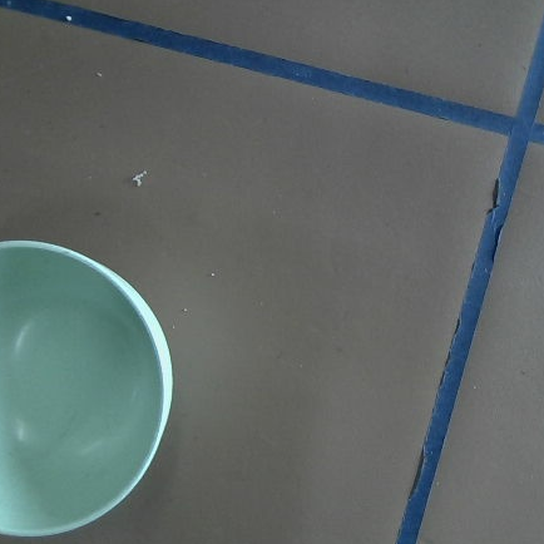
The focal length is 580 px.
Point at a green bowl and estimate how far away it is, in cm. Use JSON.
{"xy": [52, 380], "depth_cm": 30.2}
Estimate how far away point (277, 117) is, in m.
0.309
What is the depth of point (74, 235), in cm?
31.7
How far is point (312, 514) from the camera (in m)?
0.314
